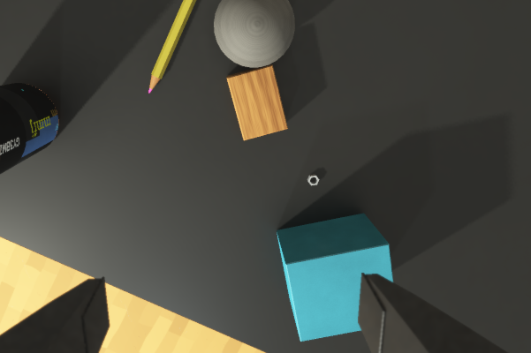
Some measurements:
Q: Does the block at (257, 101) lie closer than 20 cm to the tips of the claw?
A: nope
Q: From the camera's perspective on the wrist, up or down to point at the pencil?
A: up
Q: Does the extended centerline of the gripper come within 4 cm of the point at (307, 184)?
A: nope
